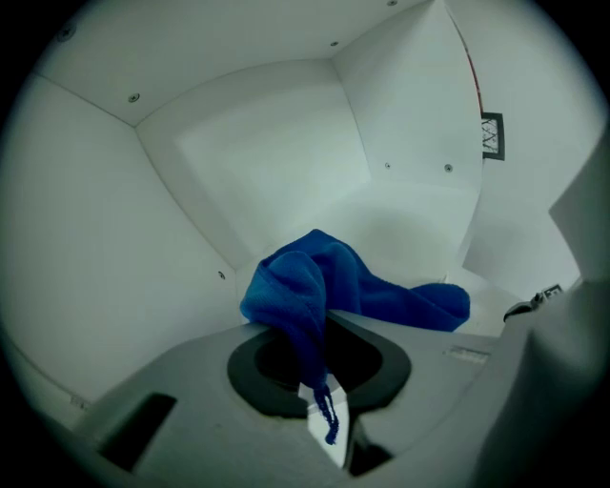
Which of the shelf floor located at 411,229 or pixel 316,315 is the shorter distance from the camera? pixel 316,315
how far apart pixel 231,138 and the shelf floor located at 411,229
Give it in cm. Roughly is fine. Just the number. 31
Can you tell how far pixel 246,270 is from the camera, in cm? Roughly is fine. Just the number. 27
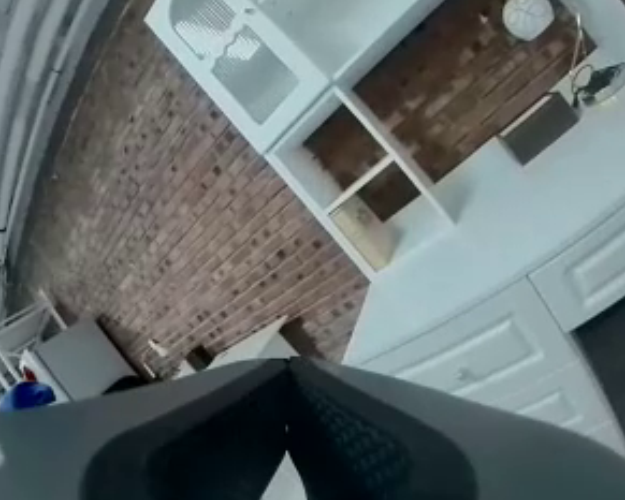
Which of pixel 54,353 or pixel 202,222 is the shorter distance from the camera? pixel 202,222
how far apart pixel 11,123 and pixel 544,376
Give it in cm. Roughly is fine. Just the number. 260
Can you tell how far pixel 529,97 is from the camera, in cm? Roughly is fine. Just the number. 89
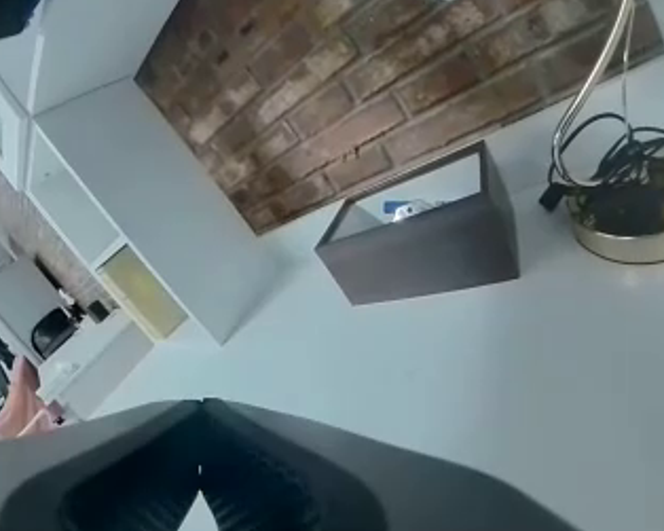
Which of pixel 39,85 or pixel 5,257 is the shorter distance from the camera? pixel 39,85
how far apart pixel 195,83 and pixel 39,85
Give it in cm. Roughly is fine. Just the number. 32
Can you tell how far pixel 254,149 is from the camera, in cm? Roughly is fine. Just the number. 61
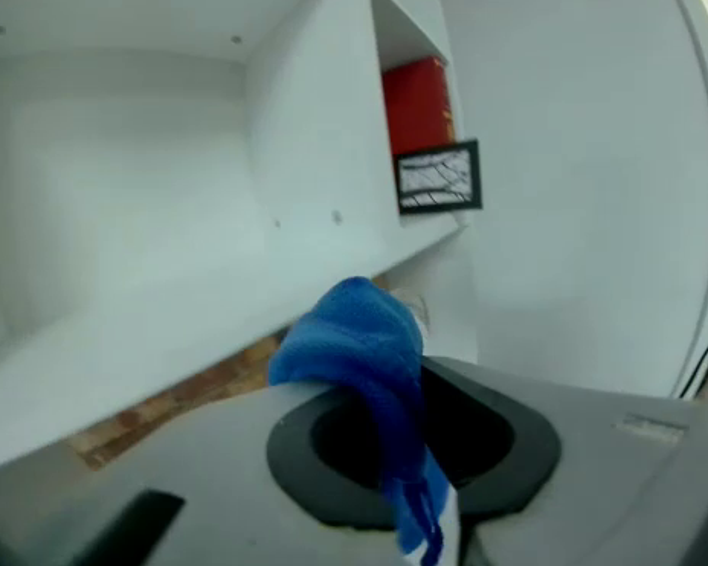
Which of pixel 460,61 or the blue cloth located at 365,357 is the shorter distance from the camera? blue cloth located at 365,357
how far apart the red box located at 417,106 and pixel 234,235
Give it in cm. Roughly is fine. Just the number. 37
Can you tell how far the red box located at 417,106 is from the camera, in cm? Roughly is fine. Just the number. 32
